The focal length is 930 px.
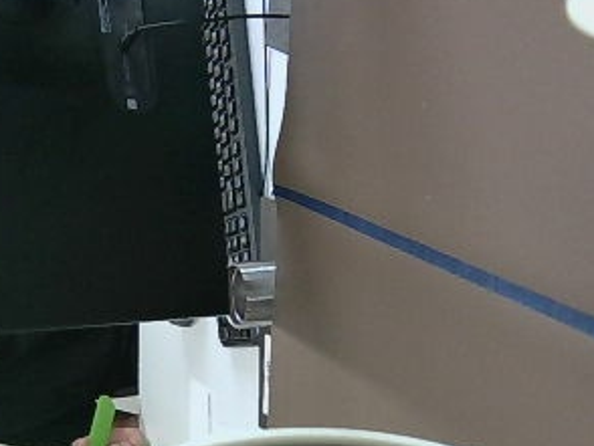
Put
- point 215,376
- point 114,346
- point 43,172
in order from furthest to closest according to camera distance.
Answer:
point 114,346 → point 215,376 → point 43,172

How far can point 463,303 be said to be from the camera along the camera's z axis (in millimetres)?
552

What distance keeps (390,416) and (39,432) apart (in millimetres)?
1211

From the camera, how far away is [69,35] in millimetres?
764

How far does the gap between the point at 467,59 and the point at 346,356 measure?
238 mm

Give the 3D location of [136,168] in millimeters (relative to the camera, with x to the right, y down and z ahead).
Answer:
(-132, -45, 771)

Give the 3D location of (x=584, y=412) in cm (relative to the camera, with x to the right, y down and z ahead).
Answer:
(14.2, 9.4, 46.7)

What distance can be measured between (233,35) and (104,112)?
306mm

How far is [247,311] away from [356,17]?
0.895ft

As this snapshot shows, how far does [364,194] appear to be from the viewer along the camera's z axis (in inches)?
25.49

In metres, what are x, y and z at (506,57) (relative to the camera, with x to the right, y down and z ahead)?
(0.110, -0.086, 0.515)

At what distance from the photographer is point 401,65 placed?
60.3 centimetres

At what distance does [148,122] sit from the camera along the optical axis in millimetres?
784

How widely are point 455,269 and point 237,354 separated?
0.60 meters

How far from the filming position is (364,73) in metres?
0.64

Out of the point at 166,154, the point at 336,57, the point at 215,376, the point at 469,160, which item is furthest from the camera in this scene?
the point at 215,376

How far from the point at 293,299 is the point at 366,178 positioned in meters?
0.15

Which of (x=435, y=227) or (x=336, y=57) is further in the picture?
(x=336, y=57)

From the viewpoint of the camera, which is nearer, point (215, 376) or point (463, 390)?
point (463, 390)

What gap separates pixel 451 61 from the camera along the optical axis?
558mm

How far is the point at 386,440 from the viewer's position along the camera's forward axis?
15.0 centimetres

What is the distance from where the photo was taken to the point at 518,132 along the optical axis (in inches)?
19.99

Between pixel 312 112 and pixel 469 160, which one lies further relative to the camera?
pixel 312 112
